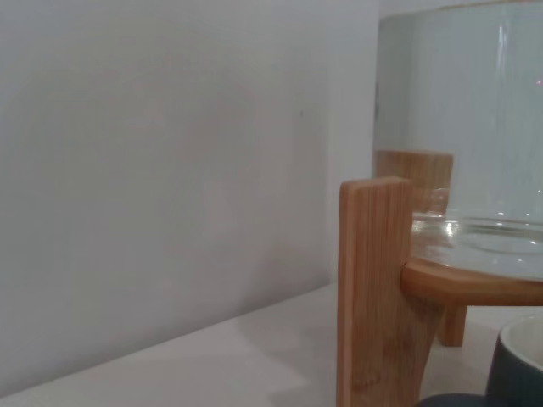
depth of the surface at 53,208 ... 33.0cm
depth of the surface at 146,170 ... 36.7cm
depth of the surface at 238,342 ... 39.1cm
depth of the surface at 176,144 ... 37.9cm
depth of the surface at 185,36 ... 36.3cm
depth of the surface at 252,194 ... 43.6cm
